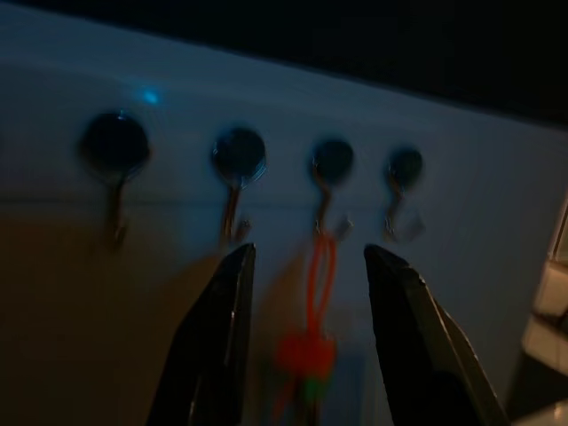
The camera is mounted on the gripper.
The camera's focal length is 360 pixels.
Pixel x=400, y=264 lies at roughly 9 cm from the camera.
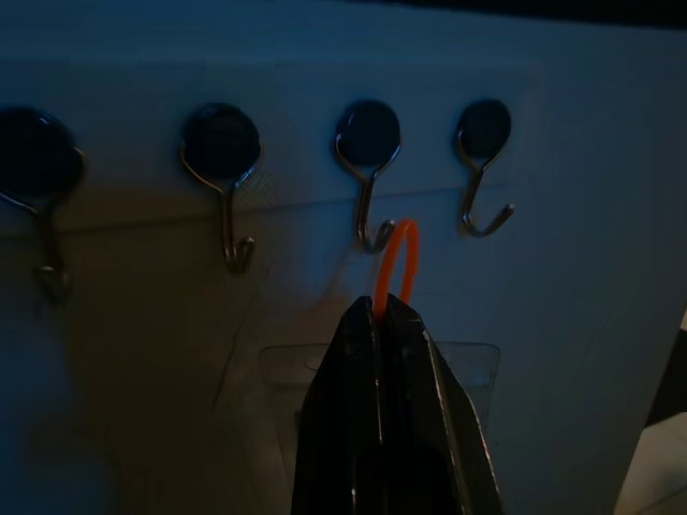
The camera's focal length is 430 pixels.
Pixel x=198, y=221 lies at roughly 11 cm from the camera.
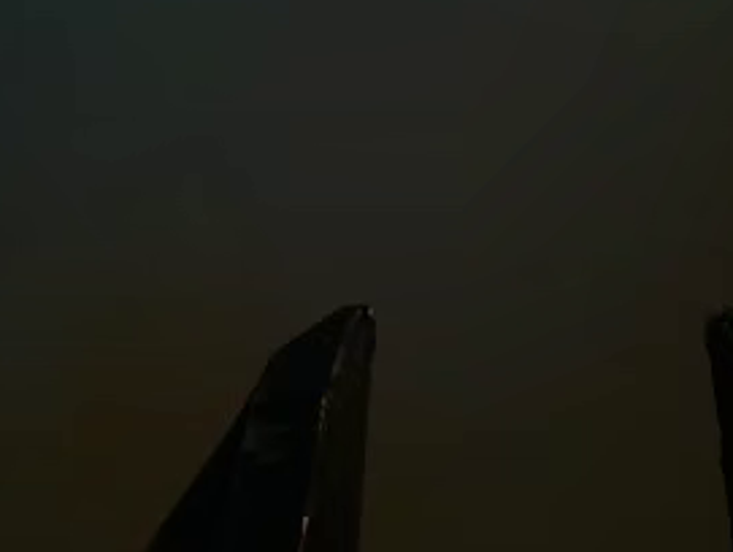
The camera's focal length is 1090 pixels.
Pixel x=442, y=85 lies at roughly 34 cm from the camera.
